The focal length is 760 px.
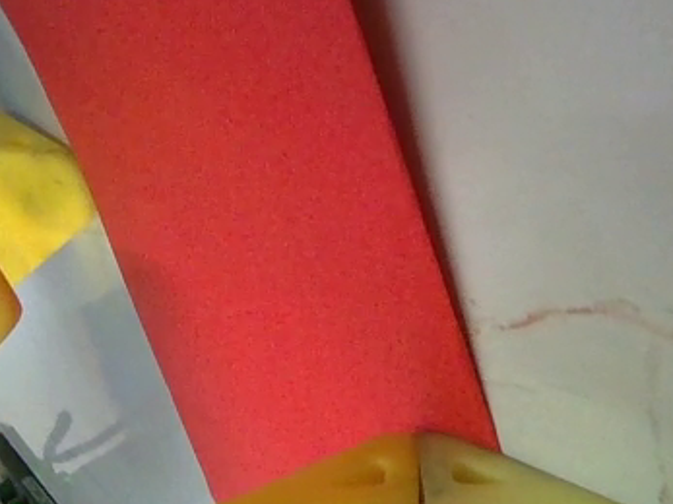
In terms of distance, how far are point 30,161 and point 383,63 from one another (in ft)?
0.35

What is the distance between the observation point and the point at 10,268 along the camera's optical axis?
0.17 metres

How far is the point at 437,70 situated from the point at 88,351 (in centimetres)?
18.4

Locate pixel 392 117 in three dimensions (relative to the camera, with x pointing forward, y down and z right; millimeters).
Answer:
(74, -13, 6)

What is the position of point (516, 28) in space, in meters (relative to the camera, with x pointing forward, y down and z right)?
(0.057, -0.017, 0.014)

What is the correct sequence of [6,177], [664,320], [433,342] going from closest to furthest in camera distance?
1. [664,320]
2. [433,342]
3. [6,177]

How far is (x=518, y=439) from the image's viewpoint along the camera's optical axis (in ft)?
0.26

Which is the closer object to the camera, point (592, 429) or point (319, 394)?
point (592, 429)

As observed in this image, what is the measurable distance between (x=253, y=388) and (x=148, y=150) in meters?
0.04

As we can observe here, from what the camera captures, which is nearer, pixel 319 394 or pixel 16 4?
pixel 319 394

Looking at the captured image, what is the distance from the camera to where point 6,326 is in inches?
5.01

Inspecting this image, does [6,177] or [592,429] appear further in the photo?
[6,177]

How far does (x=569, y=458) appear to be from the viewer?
7.4cm

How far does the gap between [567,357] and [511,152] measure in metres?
0.02

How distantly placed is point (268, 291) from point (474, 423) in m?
0.04

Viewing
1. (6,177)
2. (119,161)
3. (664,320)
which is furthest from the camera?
(6,177)

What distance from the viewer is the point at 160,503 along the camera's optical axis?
23.8 cm

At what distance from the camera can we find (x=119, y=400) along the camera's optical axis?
0.734ft

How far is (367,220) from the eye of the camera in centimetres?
8.3

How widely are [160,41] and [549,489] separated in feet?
0.24

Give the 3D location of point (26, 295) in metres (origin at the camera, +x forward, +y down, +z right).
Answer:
(0.268, 0.014, -0.103)

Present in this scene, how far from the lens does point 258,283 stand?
0.368ft

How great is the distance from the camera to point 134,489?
10.16 inches
